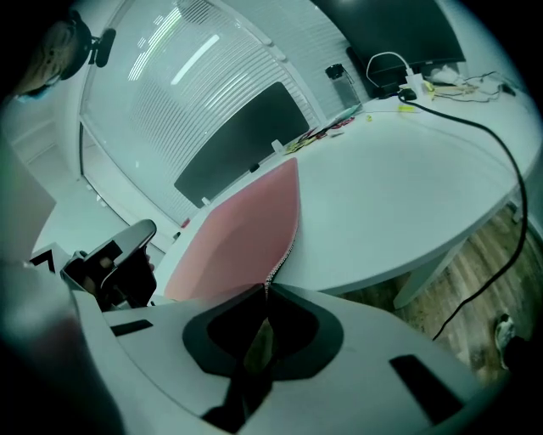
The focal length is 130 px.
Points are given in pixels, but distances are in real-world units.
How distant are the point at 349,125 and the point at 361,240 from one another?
381mm

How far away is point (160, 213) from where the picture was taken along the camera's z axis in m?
0.907

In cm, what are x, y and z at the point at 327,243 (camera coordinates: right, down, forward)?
(6.2, 2.7, 13.1)

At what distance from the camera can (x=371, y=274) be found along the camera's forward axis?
85 mm

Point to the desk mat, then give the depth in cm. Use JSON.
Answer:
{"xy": [247, 228], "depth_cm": 24.2}

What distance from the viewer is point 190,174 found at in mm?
649

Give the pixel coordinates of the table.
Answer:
(399, 204)

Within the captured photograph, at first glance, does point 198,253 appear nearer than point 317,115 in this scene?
Yes

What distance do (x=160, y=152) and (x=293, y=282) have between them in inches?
37.83

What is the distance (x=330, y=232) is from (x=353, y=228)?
2.5 centimetres

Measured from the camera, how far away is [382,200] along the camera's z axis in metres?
0.117

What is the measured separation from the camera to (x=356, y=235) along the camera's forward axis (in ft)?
0.377

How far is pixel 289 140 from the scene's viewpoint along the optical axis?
51.5 centimetres

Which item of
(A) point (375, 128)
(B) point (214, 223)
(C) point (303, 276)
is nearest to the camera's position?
(C) point (303, 276)

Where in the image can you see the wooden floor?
(475, 279)

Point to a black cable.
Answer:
(512, 161)

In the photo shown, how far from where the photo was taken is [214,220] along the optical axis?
439mm

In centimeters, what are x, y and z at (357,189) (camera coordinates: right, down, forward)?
(11.7, -3.9, 15.0)

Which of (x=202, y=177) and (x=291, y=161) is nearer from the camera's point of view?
(x=291, y=161)

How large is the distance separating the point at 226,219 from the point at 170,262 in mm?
402

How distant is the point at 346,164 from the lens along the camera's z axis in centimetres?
19.7
